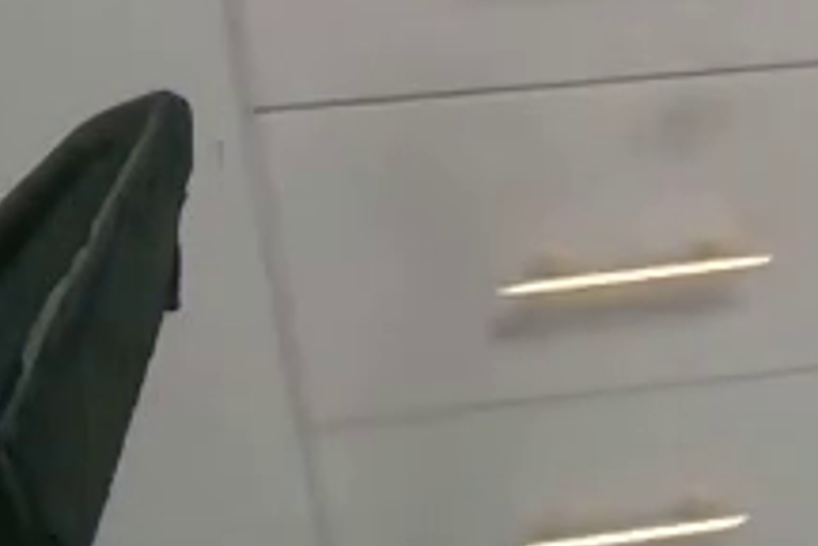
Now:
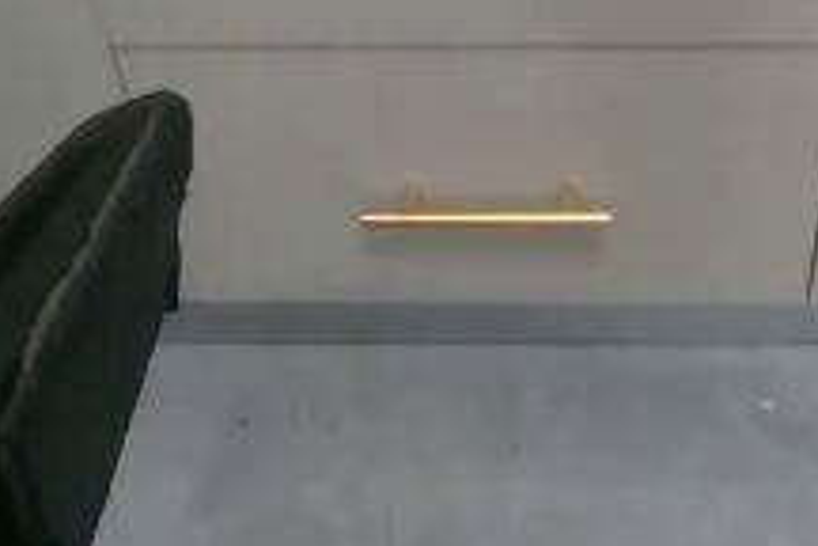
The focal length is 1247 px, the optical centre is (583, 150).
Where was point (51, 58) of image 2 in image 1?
[251, 442]
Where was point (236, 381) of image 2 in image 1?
out of view
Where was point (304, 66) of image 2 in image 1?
[478, 423]
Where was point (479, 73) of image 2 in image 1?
[625, 412]
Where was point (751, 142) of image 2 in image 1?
out of view
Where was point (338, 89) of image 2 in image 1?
[505, 439]
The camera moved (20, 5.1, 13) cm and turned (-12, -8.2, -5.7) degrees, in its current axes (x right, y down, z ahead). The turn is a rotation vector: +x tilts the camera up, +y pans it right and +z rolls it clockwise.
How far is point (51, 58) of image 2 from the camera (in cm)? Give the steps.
Same point in image 1: (251, 442)
Lens distortion: small
With the camera's turn undone = (251, 442) rotated by (12, 8.2, 5.7) degrees = (429, 148)
Shift in x = 429 - 51 = 378 px
Pixels from centre = 429 - 583 = -154 px
Depth = (focal length × move right - pixels from centre × move ahead) / shift = (1247 × 20 - (-154) × 13) / 378 = (24940 - (-2002)) / 378 = 26942 / 378 = 71.3 cm
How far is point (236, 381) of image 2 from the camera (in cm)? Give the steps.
Same point in image 1: out of view, so can't triangulate
Estimated depth ≈ 89.2 cm
